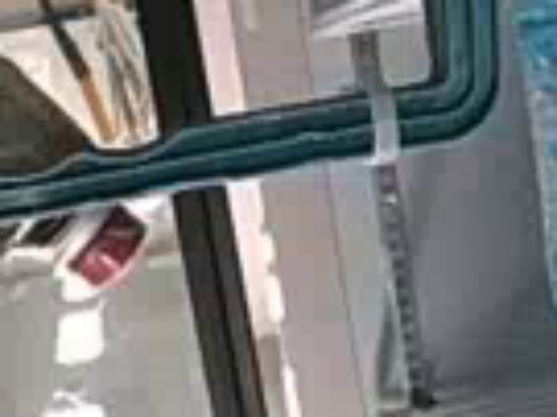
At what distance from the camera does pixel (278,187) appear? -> 64.4cm.
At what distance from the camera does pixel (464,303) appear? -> 68.0cm.
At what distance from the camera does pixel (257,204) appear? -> 66.2cm.
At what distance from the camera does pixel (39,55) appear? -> 69.3cm.
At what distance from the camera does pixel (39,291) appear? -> 69.2cm.
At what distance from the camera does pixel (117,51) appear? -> 69.6cm.
